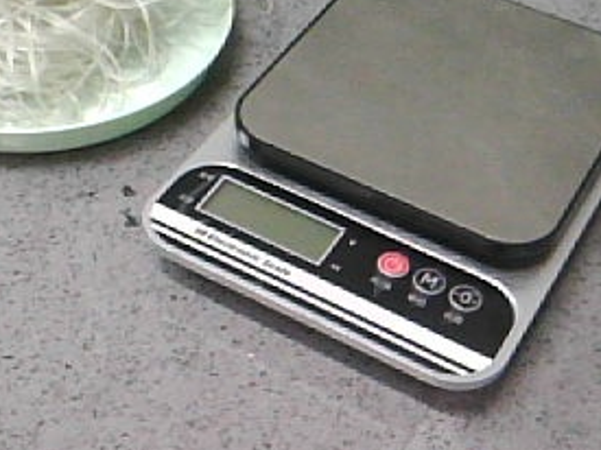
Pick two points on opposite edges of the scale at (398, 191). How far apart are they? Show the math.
Actual size ≈ 14.0 cm
Edges: (258, 81), (575, 239)
Apparent size = sqrt((575 - 258)^2 + (239 - 81)^2) = 354 px
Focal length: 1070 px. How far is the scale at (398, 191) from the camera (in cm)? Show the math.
Depth = focal length * actual size / apparent size = 1070 * 14.0 / 354 = 42.3 cm
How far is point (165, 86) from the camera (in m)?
0.47
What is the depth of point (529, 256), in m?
0.39
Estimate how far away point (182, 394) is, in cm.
38.2
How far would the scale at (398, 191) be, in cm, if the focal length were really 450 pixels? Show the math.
Depth = focal length * actual size / apparent size = 450 * 14.0 / 354 = 17.8 cm
